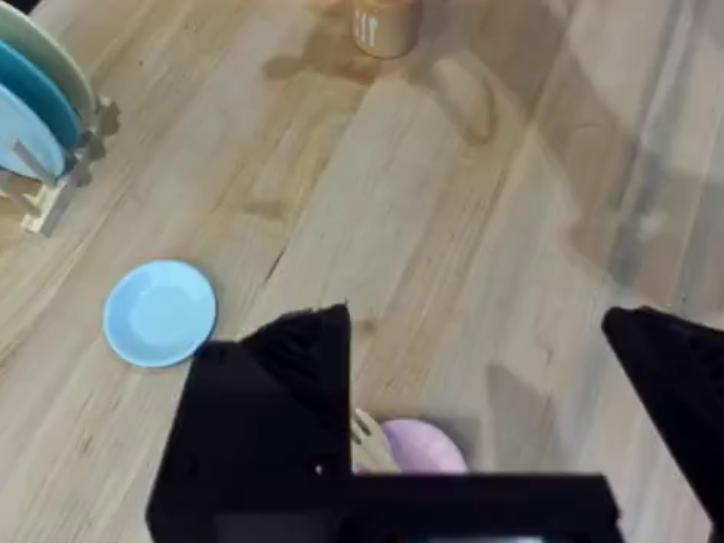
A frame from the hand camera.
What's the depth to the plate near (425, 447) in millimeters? roughly 369 millimetres
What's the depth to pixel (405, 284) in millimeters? roughly 418 millimetres
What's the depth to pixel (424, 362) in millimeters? roughly 397 millimetres
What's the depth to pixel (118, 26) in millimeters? roughly 502 millimetres
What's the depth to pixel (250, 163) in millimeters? roughly 454 millimetres
